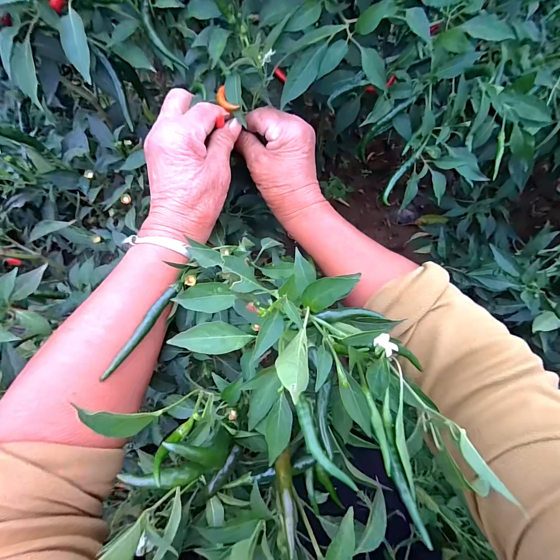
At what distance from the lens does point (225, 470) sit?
0.20 m

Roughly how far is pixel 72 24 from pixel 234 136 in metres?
0.14

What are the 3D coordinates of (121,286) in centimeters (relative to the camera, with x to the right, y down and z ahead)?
(-11.7, 0.5, 22.9)

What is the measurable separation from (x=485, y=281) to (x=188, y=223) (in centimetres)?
33.3

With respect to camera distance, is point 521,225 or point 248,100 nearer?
point 248,100

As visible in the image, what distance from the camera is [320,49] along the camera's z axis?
27.9 cm

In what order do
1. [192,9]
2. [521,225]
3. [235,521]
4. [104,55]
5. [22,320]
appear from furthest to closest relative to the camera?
[521,225] → [104,55] → [192,9] → [22,320] → [235,521]

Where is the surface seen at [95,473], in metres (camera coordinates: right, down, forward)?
(-0.111, 0.117, 0.188)

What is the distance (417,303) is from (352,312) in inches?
2.44

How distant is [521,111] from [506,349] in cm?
24.2

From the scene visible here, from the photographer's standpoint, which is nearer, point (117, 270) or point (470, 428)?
point (470, 428)

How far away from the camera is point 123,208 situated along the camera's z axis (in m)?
0.31

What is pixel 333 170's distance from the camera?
2.877 ft

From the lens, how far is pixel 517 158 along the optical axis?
352 millimetres

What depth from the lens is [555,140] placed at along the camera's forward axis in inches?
15.50

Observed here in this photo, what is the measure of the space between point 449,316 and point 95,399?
256mm

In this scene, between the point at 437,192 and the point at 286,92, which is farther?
the point at 437,192

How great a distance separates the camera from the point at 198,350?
0.17 metres

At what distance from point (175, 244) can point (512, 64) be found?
41.0 centimetres

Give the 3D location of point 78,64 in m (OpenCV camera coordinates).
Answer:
(-0.154, -0.165, 0.238)

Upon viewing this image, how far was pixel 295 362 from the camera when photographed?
15.2 centimetres

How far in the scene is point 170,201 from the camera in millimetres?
248

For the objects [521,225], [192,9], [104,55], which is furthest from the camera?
[521,225]
